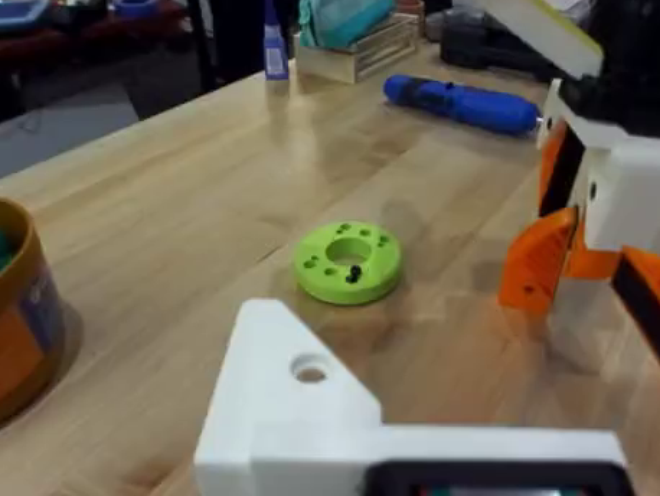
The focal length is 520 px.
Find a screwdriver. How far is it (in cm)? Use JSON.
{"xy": [466, 104], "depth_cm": 64.4}
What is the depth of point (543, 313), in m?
0.406
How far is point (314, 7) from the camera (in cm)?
68.3
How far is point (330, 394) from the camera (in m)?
0.103
